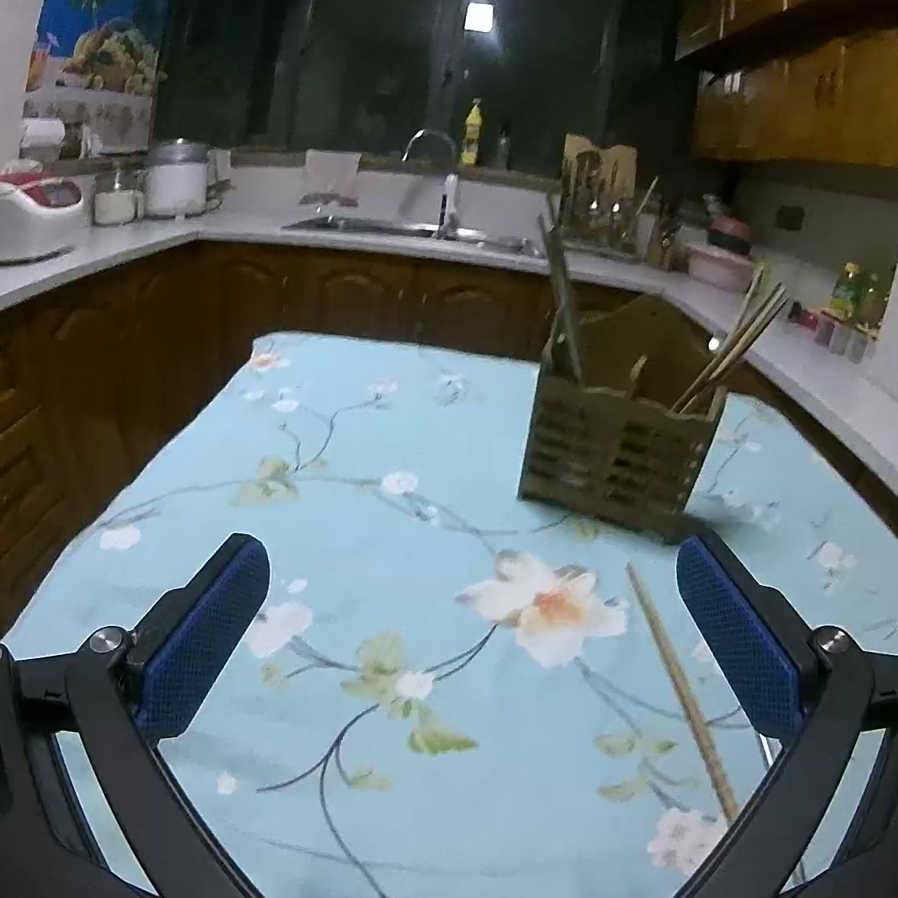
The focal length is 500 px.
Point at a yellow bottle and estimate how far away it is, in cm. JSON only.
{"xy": [476, 117], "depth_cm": 165.3}
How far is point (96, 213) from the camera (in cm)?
131.2
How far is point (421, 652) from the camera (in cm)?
26.4
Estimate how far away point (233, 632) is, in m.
0.086
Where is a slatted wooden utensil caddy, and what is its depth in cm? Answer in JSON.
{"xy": [619, 459], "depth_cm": 38.0}
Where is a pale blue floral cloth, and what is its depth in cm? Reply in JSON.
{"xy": [445, 716], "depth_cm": 22.4}
